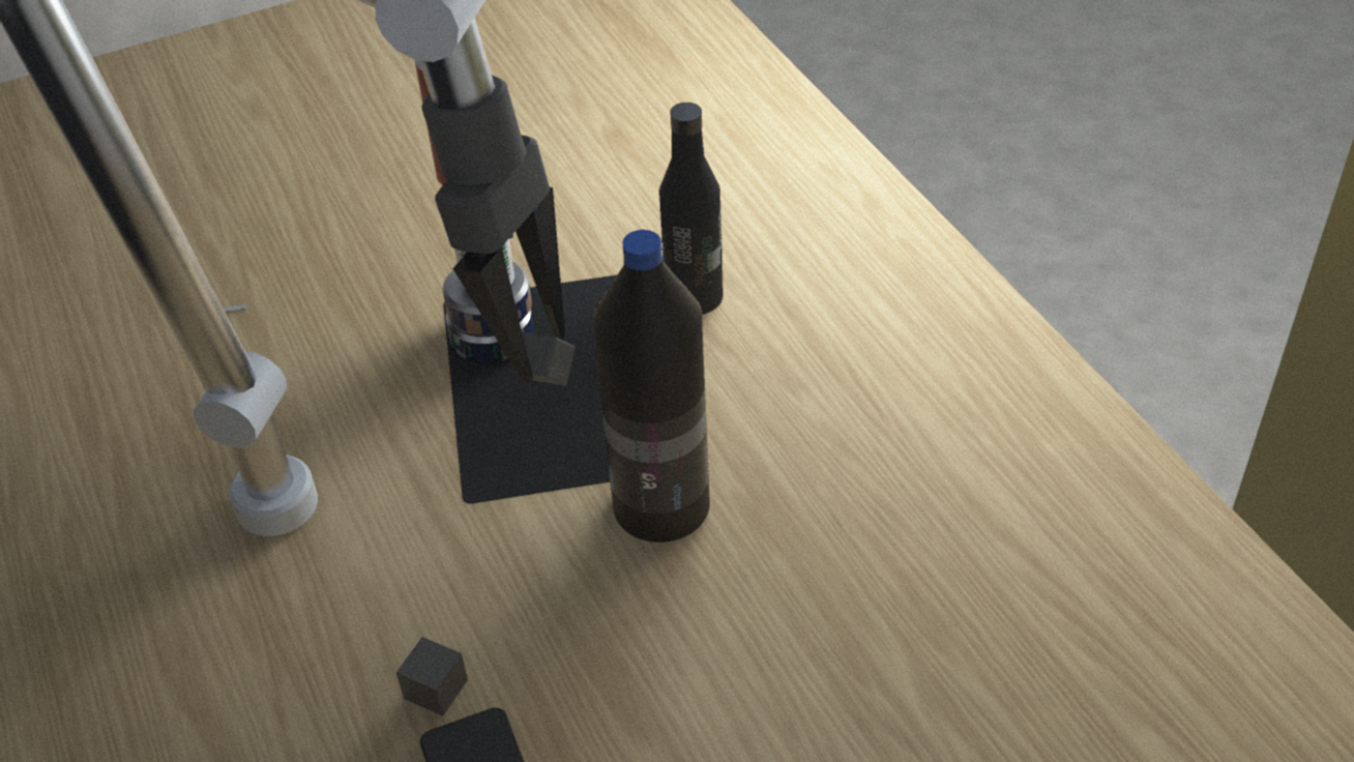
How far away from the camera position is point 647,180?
69.08 inches

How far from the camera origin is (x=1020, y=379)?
1.513 m

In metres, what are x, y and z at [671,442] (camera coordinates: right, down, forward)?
(-0.004, 0.051, 1.300)

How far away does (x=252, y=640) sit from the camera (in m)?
1.334

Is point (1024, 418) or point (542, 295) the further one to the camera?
point (1024, 418)

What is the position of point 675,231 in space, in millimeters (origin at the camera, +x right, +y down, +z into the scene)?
(-1, -145, 1521)

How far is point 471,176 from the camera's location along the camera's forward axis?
1.064 metres

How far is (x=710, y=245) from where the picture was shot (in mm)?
1537

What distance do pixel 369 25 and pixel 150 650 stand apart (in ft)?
3.143

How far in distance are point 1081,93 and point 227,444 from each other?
8.359ft

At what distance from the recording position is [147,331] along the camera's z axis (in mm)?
1613

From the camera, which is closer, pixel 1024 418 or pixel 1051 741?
pixel 1051 741

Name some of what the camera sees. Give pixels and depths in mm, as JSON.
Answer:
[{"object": "bottle", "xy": [691, 211], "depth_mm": 1498}, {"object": "block", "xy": [548, 358], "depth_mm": 1180}]

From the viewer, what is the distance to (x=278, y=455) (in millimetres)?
1375

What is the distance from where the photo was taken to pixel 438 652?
4.171 feet

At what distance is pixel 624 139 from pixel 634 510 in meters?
0.591

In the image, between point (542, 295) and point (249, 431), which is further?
point (249, 431)

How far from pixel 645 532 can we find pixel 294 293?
0.509 metres
